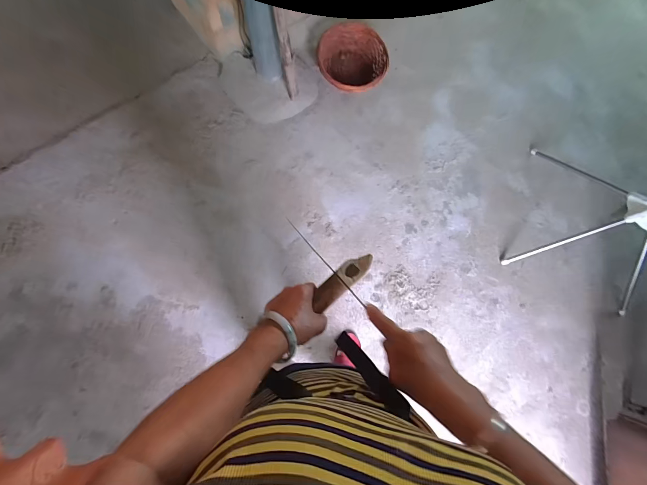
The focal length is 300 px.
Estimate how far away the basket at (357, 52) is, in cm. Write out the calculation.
Endpoints: (316, 56), (389, 56)
Physical size: about 32.5 cm
Size in pixels = 389 - 316 = 73 px
Distance from the camera = focal length * physical size / size in pixels = 300 * 32.5 / 73 = 133.6 cm
